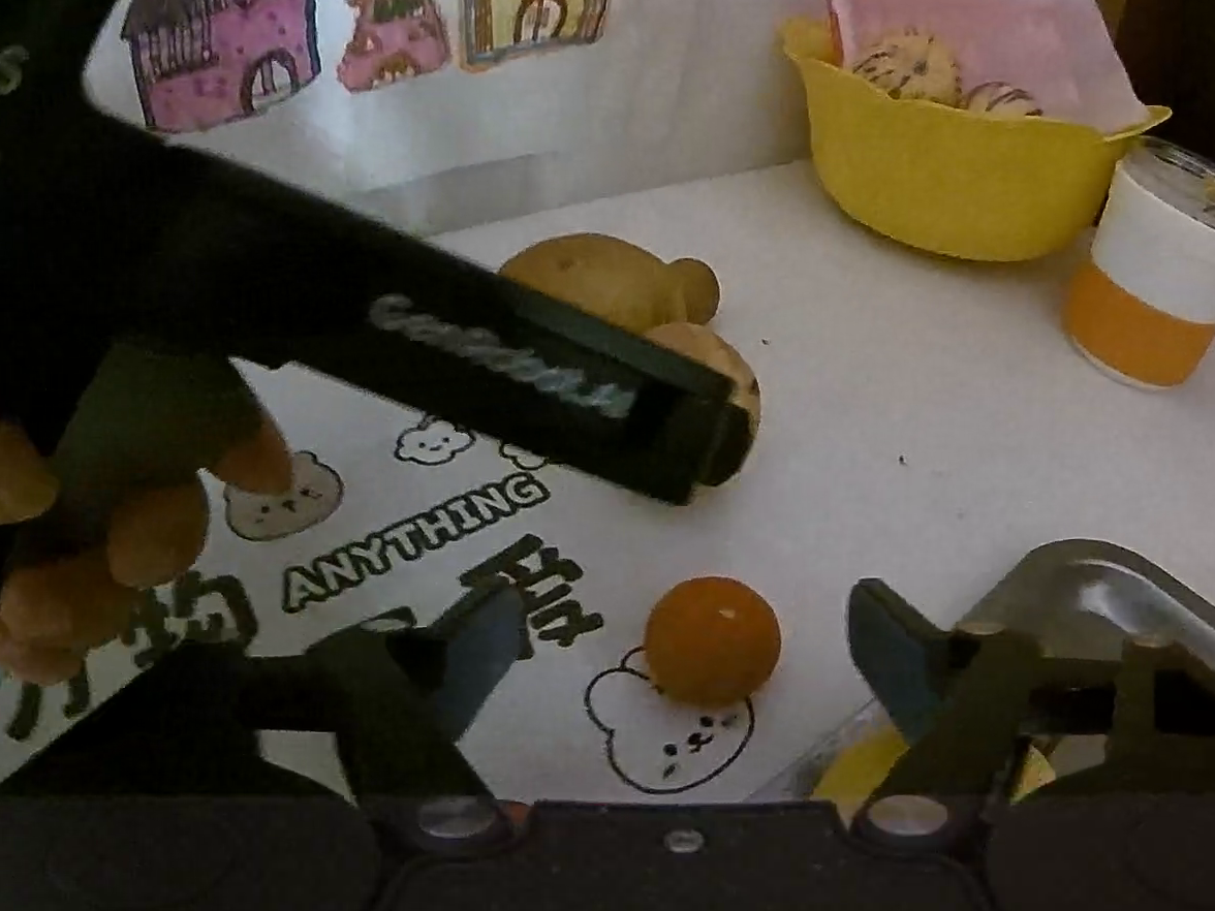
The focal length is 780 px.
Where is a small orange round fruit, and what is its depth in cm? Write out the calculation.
Location: (713, 639)
Edges: (659, 693), (759, 594)
Apparent size = sqrt((759 - 659)^2 + (693 - 594)^2) = 141 px
Real size ≈ 3.5 cm
Distance = focal length * real size / apparent size = 780 * 3.5 / 141 = 19.4 cm
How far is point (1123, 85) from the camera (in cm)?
34.1
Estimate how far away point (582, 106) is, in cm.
36.3
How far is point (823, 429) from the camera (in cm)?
28.1
